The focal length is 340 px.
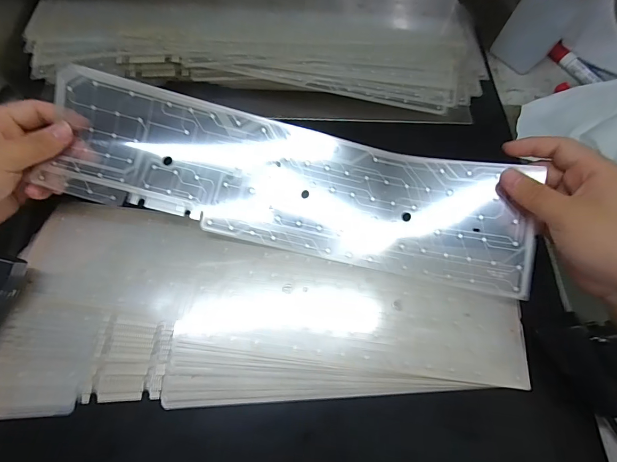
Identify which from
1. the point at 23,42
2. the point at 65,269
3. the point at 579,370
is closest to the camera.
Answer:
the point at 579,370

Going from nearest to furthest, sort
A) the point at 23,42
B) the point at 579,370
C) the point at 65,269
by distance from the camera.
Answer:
the point at 579,370 < the point at 65,269 < the point at 23,42

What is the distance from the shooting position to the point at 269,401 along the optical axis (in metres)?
0.260

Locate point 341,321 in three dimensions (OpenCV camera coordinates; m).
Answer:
(0.027, 0.073, 0.277)

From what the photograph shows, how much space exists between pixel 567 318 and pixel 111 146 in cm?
40.7

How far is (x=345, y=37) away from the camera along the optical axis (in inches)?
14.02

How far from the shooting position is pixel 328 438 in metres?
0.253

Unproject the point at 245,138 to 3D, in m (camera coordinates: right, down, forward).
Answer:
(-0.057, -0.084, 0.310)

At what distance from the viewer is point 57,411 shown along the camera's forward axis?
0.817ft

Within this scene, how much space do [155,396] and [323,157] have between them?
23.9 cm

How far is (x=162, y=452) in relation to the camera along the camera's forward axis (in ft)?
0.805

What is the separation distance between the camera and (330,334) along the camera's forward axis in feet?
0.893

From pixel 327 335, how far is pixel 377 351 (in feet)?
0.133

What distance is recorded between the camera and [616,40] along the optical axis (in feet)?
1.290

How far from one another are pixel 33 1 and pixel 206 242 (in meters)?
0.321

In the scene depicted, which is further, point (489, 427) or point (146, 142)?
point (146, 142)

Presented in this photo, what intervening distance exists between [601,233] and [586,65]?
279 millimetres

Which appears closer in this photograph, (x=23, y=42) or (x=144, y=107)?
(x=144, y=107)

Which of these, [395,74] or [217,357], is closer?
[217,357]

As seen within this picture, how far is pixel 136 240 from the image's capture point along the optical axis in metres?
0.301

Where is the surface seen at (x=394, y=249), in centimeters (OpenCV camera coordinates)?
(7.6, 1.6, 30.6)

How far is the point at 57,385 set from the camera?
25.5cm

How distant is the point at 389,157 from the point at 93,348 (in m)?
0.298
